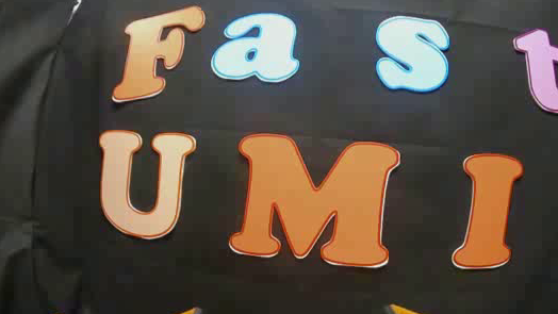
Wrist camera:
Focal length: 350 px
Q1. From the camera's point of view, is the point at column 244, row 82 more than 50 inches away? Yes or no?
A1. no

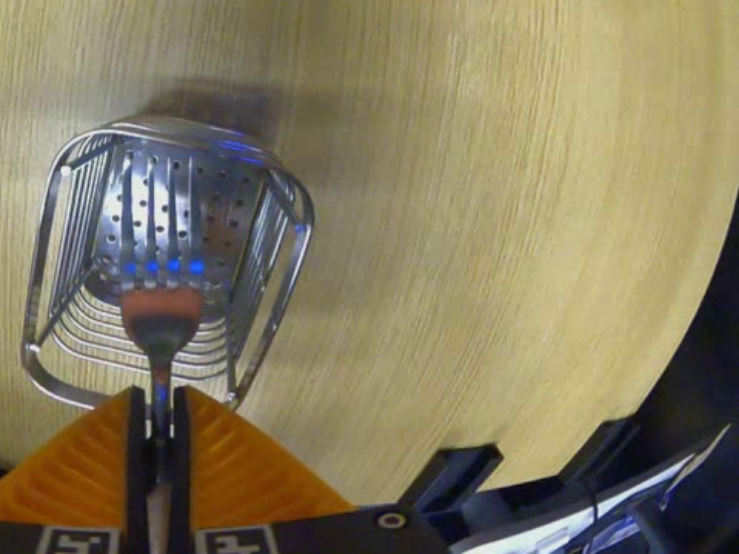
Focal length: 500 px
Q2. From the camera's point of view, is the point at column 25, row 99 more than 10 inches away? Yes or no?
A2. no

